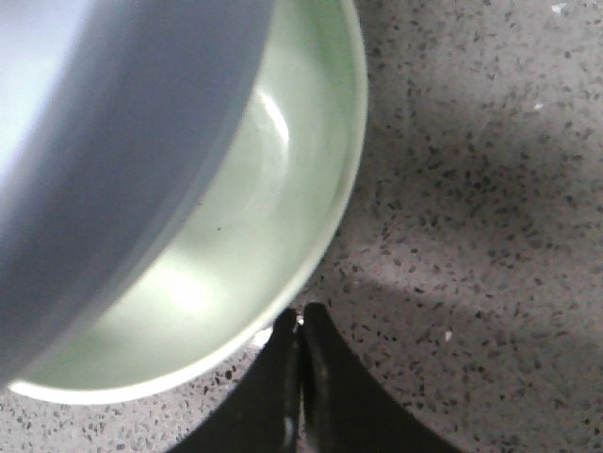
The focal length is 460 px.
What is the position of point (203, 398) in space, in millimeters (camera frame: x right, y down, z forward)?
(-32, 62, 157)

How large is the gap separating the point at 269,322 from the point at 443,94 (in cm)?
9.9

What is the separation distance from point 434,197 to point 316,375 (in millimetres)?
85

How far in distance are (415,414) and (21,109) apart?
15.9 centimetres

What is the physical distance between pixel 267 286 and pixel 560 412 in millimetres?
92

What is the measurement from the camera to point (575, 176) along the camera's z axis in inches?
5.51

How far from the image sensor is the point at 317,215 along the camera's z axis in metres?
0.12

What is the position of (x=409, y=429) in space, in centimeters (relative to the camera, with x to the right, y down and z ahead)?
(1.5, 3.0, 6.5)

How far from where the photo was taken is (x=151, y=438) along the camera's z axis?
15.9 cm

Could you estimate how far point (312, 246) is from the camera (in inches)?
3.92

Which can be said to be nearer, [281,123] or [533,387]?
[533,387]

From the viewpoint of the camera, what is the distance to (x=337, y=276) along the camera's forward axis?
0.498 ft

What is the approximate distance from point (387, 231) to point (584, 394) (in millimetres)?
71

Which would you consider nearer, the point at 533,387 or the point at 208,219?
the point at 533,387

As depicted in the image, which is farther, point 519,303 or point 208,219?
point 208,219

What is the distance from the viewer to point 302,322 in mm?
104

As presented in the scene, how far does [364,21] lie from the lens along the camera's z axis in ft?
0.53

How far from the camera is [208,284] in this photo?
14.9 centimetres

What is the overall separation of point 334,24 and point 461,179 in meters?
0.07

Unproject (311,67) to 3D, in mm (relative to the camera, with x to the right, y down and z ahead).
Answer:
(4, -44, 138)

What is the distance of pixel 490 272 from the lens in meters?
0.14
